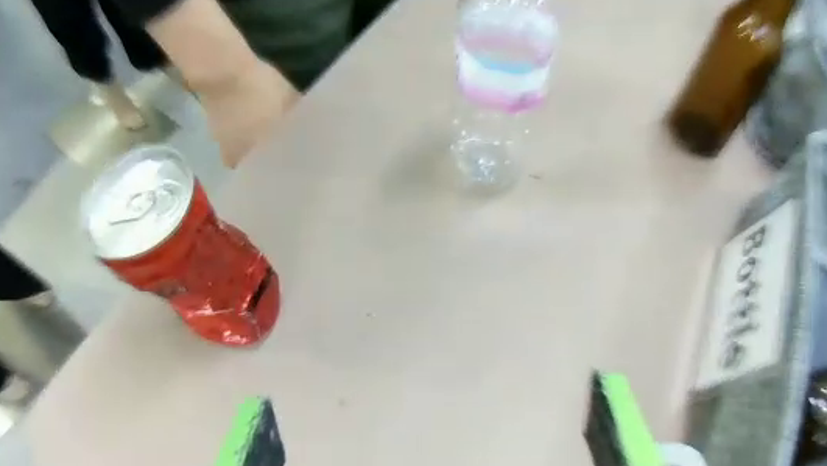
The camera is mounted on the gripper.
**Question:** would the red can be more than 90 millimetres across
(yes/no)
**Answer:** no

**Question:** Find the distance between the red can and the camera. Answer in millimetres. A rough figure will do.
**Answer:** around 206 millimetres

